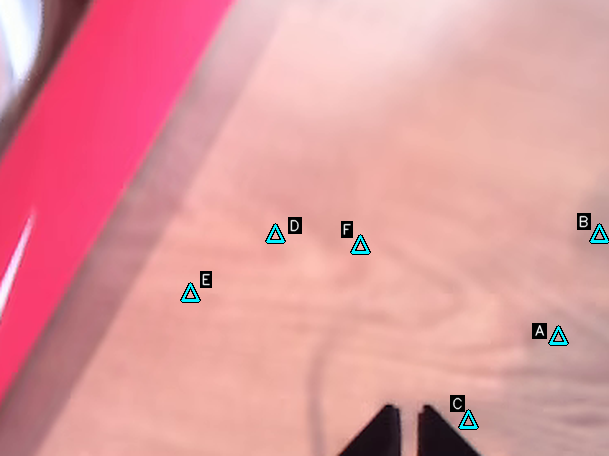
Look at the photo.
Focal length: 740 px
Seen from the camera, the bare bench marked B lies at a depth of 0.270 meters.
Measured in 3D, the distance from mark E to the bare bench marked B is 0.153 meters.
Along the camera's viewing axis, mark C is 0.261 meters out.
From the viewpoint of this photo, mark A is 0.264 meters away.
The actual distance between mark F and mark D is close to 0.032 meters.
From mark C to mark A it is 0.045 meters.
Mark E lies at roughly 0.278 meters from the camera.
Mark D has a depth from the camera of 0.280 meters.
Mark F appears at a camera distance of 0.277 meters.
